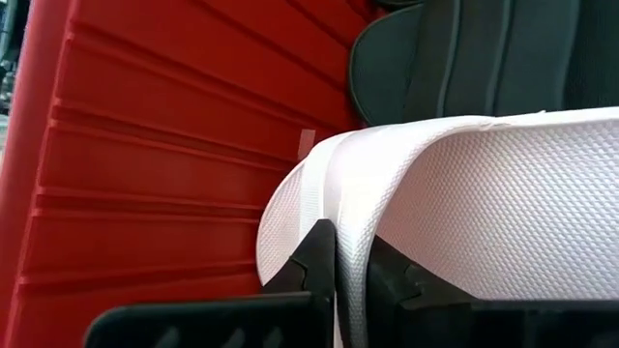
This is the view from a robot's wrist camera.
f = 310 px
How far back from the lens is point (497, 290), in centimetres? ~11.9 cm.
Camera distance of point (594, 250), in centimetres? ~10.0 cm.
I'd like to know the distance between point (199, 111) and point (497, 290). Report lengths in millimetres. ~147 mm.
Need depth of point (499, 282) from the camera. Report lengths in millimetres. ~118 mm.
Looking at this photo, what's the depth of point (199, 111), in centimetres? ~14.7 cm.
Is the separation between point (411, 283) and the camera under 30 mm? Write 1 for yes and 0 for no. 0
